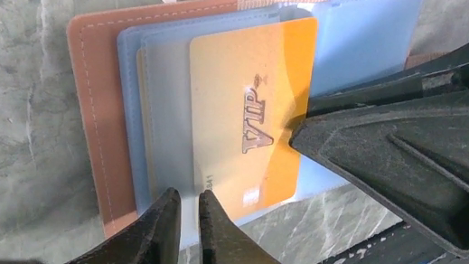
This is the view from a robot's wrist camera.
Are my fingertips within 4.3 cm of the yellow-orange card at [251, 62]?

no

